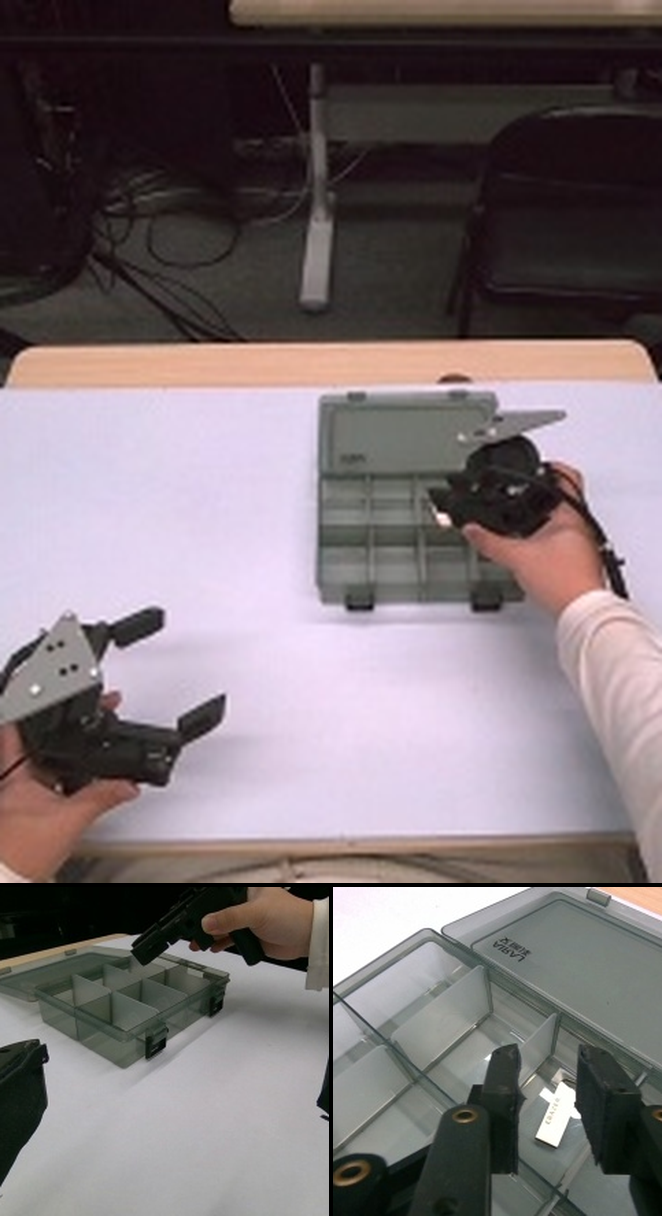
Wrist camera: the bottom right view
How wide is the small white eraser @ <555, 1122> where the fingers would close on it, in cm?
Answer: 1.3 cm wide.
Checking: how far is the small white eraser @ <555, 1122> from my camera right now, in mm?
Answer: Estimated at 153 mm.
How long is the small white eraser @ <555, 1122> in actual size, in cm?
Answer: 3.3 cm.
